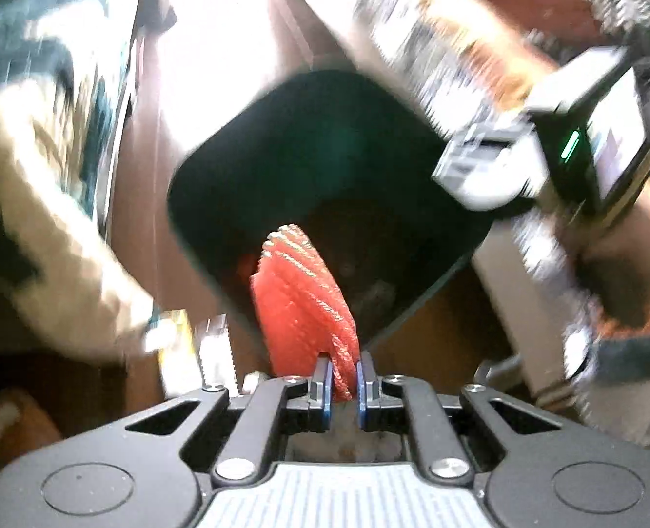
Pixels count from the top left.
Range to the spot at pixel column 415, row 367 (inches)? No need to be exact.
It's roughly 22 inches from the lens.
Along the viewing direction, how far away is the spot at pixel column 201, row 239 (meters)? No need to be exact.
Maybe 0.31 meters.
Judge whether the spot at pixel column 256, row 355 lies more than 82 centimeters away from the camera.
nope
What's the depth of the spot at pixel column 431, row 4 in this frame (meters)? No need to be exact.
0.48 meters or so.
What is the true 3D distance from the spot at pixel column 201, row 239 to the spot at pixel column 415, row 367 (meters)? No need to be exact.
It comes to 0.40 meters.
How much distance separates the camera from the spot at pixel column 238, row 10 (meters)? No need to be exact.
It's about 1.11 meters away.
